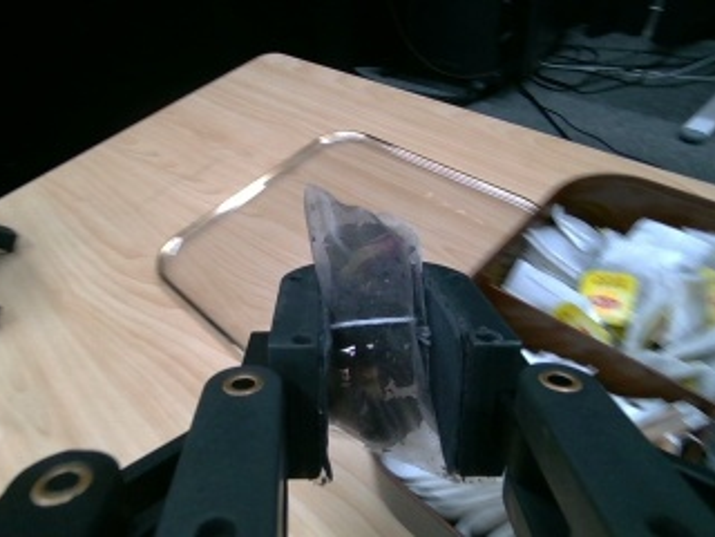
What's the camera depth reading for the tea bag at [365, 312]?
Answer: 0.090 meters
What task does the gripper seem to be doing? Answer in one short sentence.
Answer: It seems to be moving a small see-through packet with dark contents above a table.
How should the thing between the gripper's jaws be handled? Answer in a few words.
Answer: Gently, so it doesn't tear.
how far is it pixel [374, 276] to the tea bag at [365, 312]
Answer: 0.007 meters
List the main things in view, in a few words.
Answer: Gripper, see-through packet, wooden table, clear tray, brown container of packets, cables.
